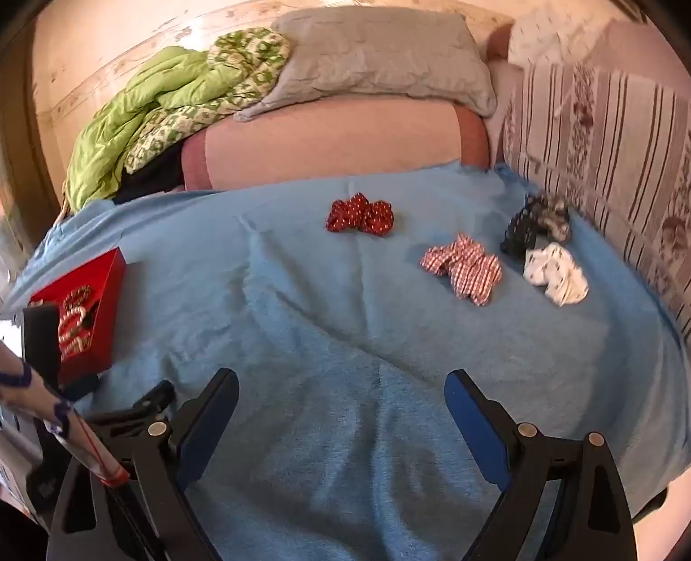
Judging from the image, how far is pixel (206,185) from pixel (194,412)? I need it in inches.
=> 26.4 in.
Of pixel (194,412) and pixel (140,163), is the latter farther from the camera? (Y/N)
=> Y.
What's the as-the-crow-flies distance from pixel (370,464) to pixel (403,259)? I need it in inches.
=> 9.0 in.
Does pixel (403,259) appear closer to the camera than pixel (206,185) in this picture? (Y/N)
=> Y.
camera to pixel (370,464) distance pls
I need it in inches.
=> 5.6 in.
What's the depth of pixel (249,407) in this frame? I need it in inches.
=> 7.0 in.
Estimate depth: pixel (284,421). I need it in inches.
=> 6.6 in.
